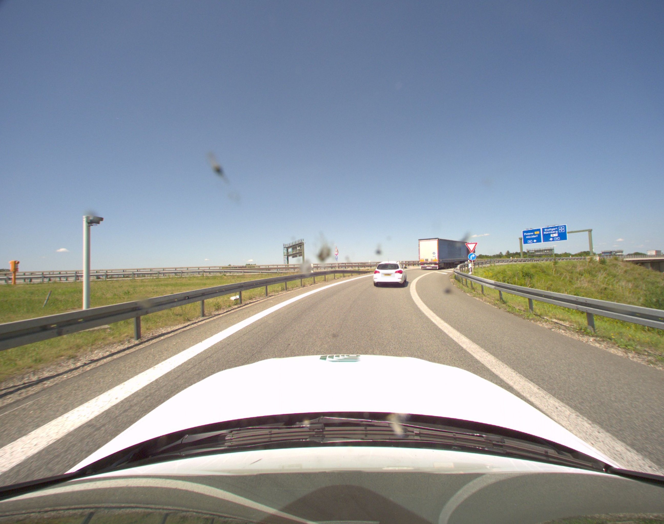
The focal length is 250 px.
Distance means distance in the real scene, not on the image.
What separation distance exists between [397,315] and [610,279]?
195ft

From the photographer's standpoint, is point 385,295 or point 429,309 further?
point 385,295

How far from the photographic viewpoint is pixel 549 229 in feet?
218

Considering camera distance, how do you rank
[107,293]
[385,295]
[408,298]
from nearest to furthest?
[408,298] < [385,295] < [107,293]

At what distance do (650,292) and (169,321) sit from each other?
42.6 m

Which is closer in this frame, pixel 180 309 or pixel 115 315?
pixel 115 315

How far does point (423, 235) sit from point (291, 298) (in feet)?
86.5

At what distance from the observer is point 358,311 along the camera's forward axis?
286 inches

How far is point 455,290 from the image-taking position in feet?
39.7

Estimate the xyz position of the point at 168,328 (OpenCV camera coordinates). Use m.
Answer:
(-3.70, 1.48, 5.47)

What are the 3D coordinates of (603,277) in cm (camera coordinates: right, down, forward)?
(4748, 308, 4412)

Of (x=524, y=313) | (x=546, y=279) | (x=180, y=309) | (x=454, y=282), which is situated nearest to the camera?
(x=524, y=313)

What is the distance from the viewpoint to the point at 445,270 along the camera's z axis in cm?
2854

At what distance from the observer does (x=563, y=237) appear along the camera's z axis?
210 feet

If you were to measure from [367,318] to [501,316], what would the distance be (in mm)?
3604

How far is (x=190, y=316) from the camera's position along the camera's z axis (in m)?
6.45

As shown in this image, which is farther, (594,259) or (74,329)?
(594,259)

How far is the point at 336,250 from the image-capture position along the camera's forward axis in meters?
32.1

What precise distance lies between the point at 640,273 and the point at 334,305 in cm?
7530

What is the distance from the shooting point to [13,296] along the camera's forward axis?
11.0 m

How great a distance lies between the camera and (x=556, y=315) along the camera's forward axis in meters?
6.92

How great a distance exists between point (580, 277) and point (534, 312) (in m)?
46.9

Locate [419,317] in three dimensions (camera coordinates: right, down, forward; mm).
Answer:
(2159, 1466, 6488)
